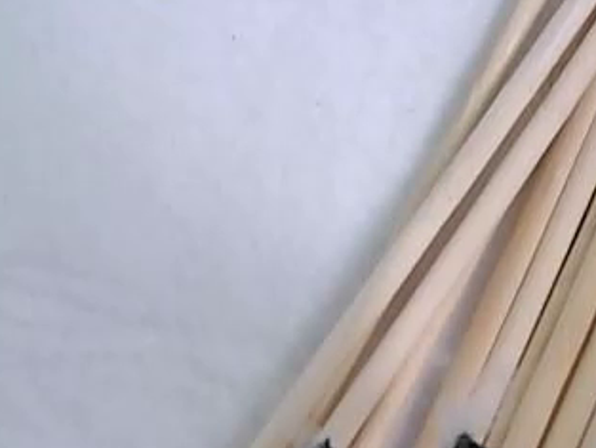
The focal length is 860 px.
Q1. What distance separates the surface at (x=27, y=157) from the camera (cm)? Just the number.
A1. 16.0

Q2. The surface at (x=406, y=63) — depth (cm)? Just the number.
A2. 16.0

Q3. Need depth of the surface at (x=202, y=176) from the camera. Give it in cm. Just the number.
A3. 15.8

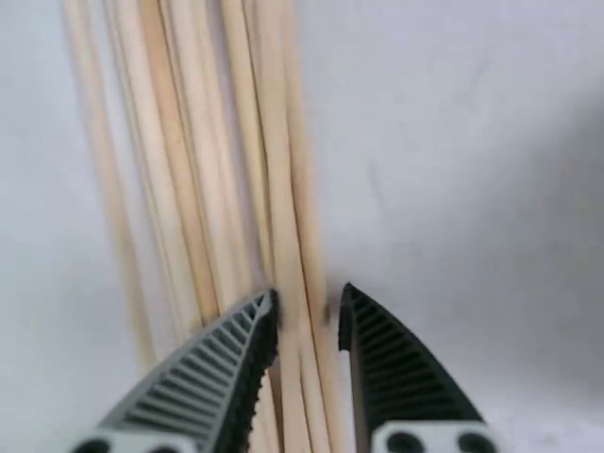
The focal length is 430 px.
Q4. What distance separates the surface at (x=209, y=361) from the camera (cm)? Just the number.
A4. 11.3

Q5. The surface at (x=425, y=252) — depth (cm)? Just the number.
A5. 11.8

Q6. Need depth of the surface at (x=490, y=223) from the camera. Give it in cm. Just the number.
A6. 11.4

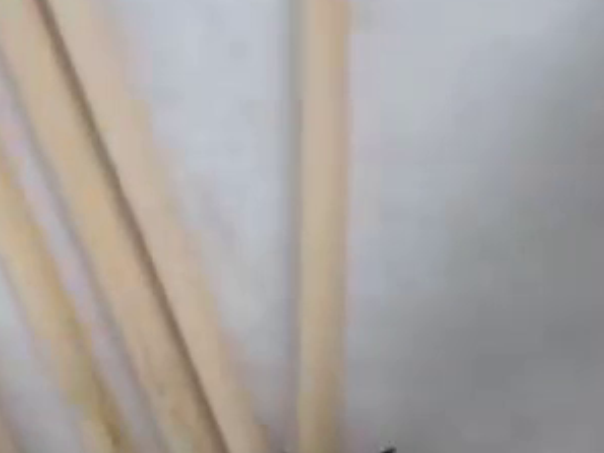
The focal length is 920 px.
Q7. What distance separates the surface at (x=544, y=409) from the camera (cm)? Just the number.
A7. 12.0

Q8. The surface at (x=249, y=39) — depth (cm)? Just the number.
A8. 10.9

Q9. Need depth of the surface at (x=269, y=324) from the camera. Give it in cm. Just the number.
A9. 12.0

